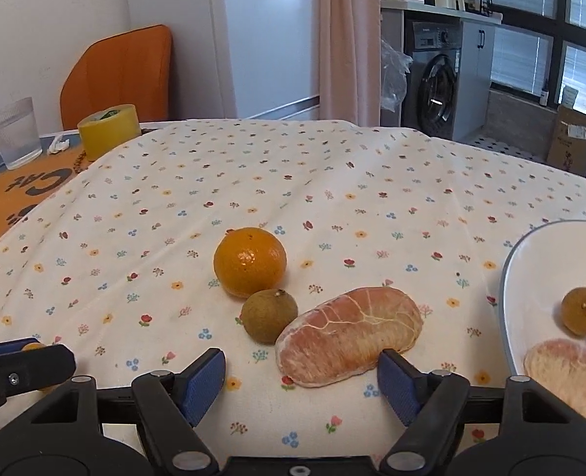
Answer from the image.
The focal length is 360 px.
What is the depth value of the point at column 498, row 143? Measure in mm. No need to be exact.
It's roughly 2223 mm from the lens.
How far off is the brownish round fruit at column 269, row 315 from whoever took this picture? Measure in mm. No need to be exact.
It's about 164 mm away.
How far away from the viewer does the orange at column 248, row 260 sit? Measure in mm. No need to be exact.
The orange at column 248, row 260 sits about 185 mm away.
in the picture how much farther away the point at column 157, row 210 is than the peeled pomelo segment at column 347, row 335
Measure in mm. No need to be exact.
The point at column 157, row 210 sits 130 mm further back.
please estimate depth for the white bowl at column 583, row 248
Measure in mm. No need to be exact.
It's 171 mm away.
Depth estimate for the point at column 516, row 382, please. Measure in mm. No need to be exact.
The point at column 516, row 382 sits about 76 mm away.
Judging from the image, how far is the brownish round fruit at column 269, row 315 from the point at column 526, row 26? Measure in mm. No need to be exact.
I'd say 2731 mm.
